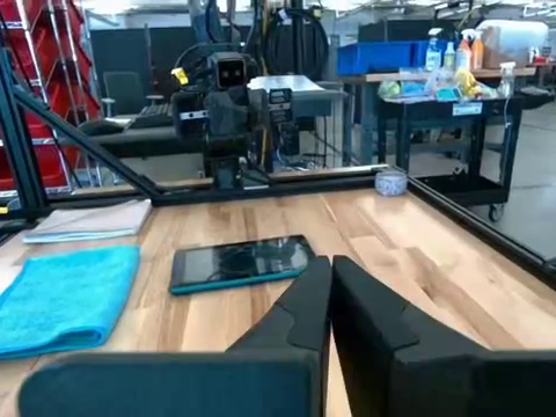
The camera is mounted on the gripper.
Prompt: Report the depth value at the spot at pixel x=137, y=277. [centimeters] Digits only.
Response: 48.5

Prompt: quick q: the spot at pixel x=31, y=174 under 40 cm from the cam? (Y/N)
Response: N

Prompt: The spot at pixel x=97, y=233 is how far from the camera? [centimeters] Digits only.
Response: 61.6

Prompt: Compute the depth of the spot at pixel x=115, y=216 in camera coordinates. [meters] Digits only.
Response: 0.684

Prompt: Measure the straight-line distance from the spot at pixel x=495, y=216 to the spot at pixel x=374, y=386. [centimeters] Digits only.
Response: 345.4

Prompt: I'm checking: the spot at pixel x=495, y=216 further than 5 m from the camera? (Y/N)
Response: N

